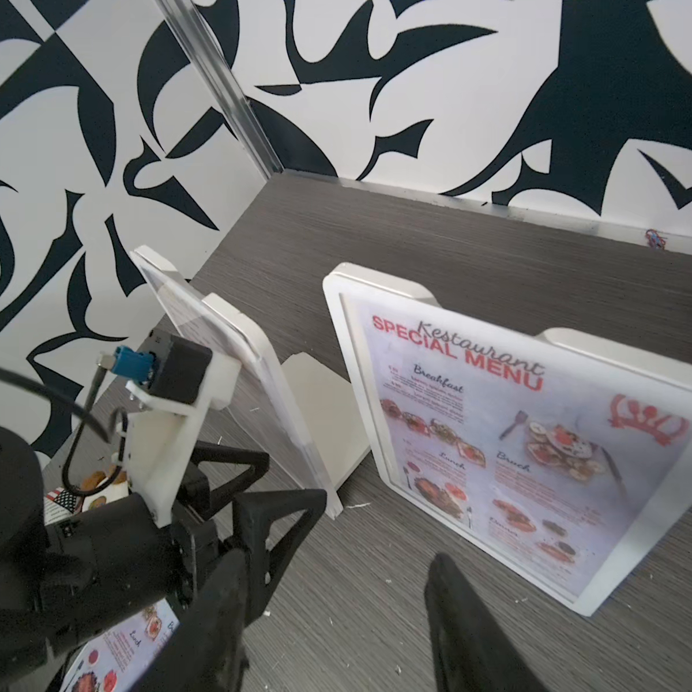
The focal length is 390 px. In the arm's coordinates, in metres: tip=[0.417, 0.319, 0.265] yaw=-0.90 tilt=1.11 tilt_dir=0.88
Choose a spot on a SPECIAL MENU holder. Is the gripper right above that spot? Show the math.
SPECIAL MENU holder: pixel (534, 431)
Spot straight below the gripper: (481, 614)
Error right in the image ≈ 0.054 m
Error up in the image ≈ 0.055 m
Image right, in the arm's axes = (cos(yaw), sin(yaw)) = (cos(-0.90), sin(-0.90)) = (0.622, -0.783)
Image up, in the arm's axes = (-sin(yaw), cos(yaw)) = (0.783, 0.622)
Move = error right · image right + error up · image up = 0.054 · (0.622, -0.783) + 0.055 · (0.783, 0.622) = (0.077, -0.008) m
New position = tip + move = (0.417, 0.319) + (0.077, -0.008) = (0.494, 0.311) m
Length of the move = √(0.077² + (-0.008)²) = 0.077 m
Lined up (within 0.02 m)? 0.077 ≥ 0.02, so no
